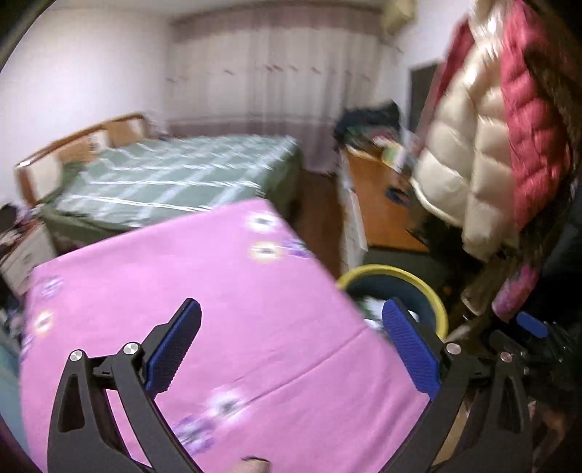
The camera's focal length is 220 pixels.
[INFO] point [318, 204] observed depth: 2.37 meters
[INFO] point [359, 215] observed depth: 0.96 meters
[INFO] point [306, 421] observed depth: 0.18 meters
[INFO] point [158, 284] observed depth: 0.33 meters
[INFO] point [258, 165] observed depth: 1.35 meters
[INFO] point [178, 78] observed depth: 2.47 meters
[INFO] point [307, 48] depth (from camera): 2.14 meters
